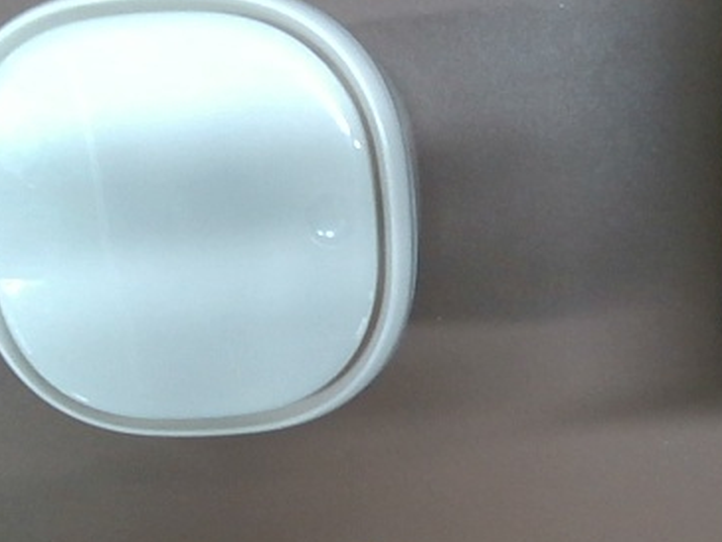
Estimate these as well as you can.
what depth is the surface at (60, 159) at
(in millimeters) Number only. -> 223
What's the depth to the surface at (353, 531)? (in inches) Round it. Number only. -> 15
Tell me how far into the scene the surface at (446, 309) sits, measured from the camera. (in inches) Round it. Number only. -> 14
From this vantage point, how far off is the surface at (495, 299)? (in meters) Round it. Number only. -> 0.35
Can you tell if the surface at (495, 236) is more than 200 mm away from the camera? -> yes
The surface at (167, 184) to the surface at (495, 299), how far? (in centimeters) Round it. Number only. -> 18
